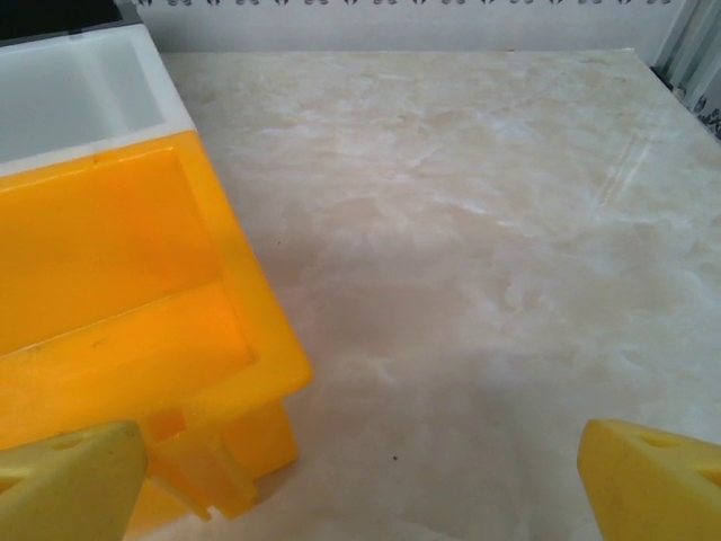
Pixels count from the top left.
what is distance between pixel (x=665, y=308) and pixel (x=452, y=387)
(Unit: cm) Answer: roughly 11.9 centimeters
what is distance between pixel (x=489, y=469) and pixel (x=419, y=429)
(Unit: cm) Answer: roughly 3.0 centimeters
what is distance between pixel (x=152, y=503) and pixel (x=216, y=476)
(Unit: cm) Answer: roughly 3.5 centimeters
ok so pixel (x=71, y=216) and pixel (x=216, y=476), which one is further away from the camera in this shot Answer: Pixel (x=71, y=216) is more distant.
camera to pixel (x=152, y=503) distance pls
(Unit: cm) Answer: 13.8 centimeters.
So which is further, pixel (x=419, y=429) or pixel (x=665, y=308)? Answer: Looks like pixel (x=665, y=308).
